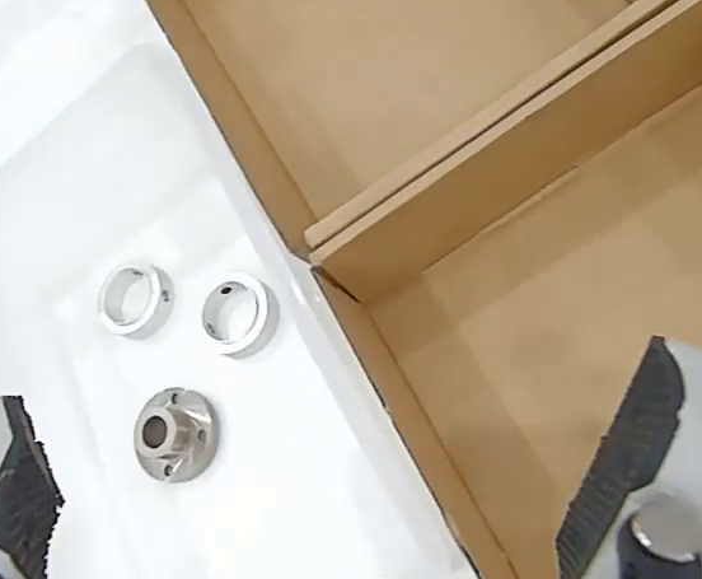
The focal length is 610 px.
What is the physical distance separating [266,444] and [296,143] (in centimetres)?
18.3

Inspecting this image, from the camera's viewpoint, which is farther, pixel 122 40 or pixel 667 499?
pixel 122 40

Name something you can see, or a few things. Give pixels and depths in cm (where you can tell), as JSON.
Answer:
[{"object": "hub", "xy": [176, 434], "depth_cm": 33.2}, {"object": "rings", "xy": [132, 303]}]

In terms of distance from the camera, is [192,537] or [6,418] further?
[192,537]

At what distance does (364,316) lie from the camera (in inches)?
12.46

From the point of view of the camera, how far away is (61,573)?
0.363 metres

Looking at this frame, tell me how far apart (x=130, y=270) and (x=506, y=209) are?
235 millimetres

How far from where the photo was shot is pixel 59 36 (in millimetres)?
509

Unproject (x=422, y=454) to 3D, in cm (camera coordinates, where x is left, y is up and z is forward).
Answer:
(-2.7, -6.8, 24.6)

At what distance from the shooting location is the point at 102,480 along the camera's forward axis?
1.216 ft

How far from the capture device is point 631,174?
307 mm

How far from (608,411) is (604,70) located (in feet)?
0.487

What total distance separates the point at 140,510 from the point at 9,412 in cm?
28.3

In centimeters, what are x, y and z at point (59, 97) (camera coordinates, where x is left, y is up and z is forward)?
(22.9, 14.7, 48.8)

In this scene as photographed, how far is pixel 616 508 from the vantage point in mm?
86

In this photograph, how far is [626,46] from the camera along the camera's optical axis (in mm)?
261

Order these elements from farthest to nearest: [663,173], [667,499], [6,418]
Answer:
[663,173] > [6,418] > [667,499]

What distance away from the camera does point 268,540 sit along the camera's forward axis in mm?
319
